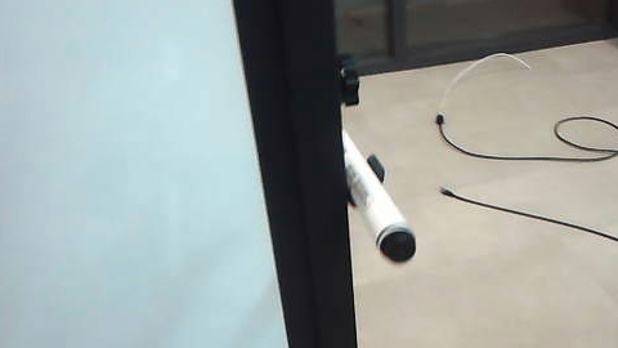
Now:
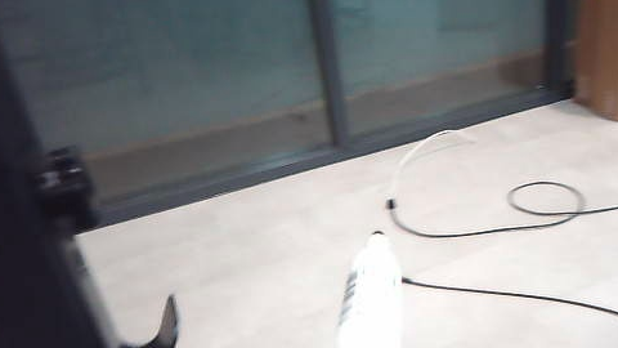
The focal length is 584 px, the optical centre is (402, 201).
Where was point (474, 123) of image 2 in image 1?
[530, 49]
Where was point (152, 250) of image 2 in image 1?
hidden
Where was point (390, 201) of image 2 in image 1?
[440, 117]
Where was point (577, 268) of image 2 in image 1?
[610, 204]
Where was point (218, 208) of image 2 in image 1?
hidden
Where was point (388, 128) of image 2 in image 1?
[444, 44]
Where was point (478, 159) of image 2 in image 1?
[529, 86]
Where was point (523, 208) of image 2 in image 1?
[567, 140]
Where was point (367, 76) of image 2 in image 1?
out of view
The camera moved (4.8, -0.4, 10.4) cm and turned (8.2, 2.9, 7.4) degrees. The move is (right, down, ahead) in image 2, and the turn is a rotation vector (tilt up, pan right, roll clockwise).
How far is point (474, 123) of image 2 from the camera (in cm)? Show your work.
Same point in image 1: (530, 49)
Lens distortion: small
Corrected for the turn = (530, 49) rotated by (-8.2, -2.9, -7.4) degrees = (482, 124)
Disparity in x = 482 - 474 = 8 px, too small to triangulate
Depth by eye ≈ 262.8 cm
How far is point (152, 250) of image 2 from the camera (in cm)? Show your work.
Same point in image 1: hidden, so can't triangulate
Depth by eye ≈ 190.4 cm
